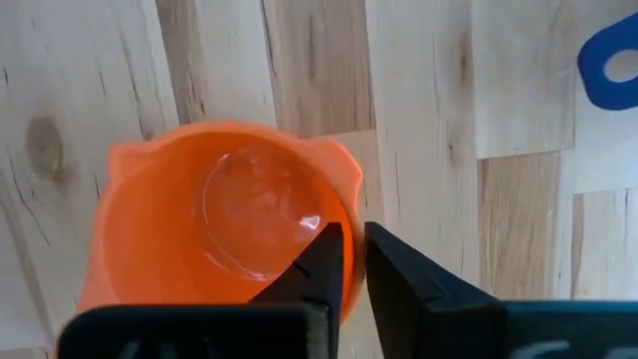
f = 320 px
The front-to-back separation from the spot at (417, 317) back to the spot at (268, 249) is 8.6 cm.
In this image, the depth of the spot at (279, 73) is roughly 14.2 cm.
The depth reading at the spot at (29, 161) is 15.2 cm.
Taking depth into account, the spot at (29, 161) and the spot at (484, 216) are 21.7 cm apart.
